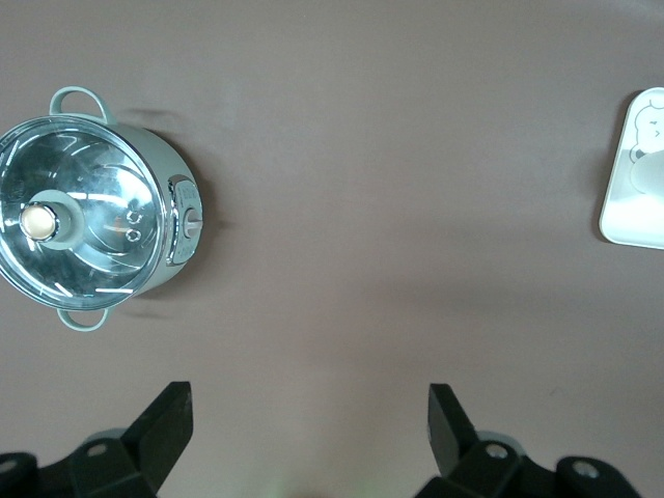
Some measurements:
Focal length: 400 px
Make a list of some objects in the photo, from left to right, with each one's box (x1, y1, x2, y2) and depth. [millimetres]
1. electric cooking pot: [0, 86, 202, 331]; 547 mm
2. white plastic tray: [600, 88, 664, 249]; 588 mm

